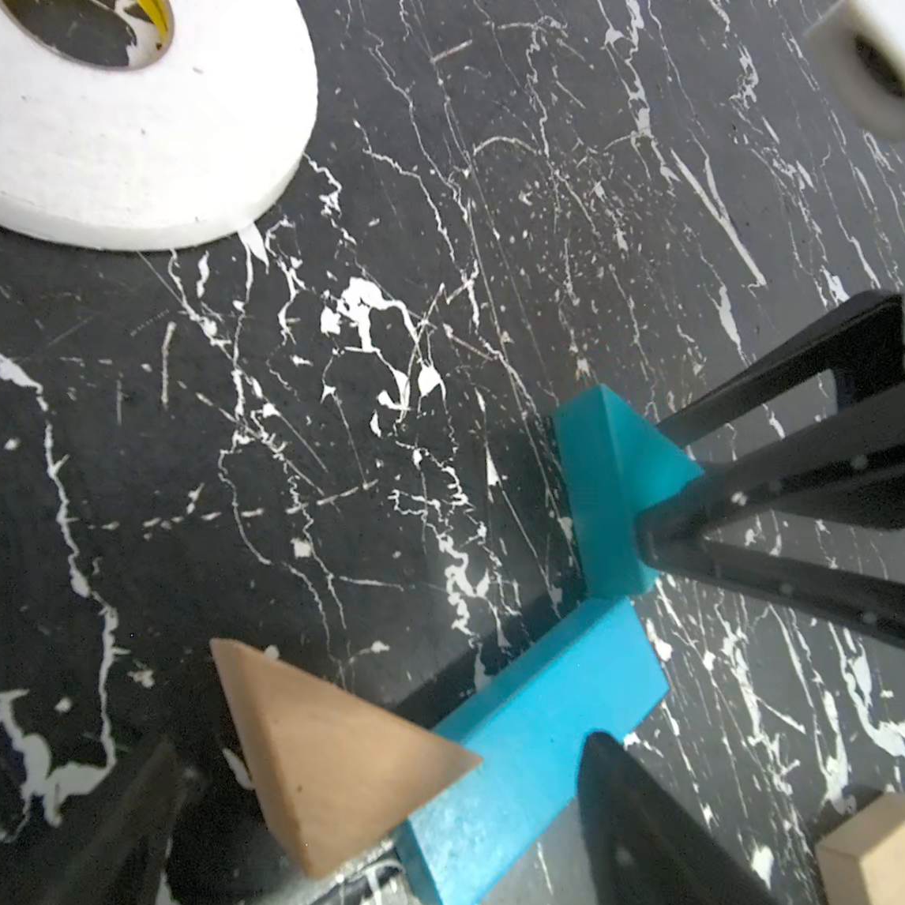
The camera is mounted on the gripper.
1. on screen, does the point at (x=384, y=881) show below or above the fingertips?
below
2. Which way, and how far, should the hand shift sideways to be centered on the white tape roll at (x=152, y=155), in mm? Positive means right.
-56
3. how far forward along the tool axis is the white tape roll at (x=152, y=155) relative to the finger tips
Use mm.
85
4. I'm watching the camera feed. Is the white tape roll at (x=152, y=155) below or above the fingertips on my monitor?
above
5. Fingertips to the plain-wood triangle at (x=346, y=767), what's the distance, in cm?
0.7
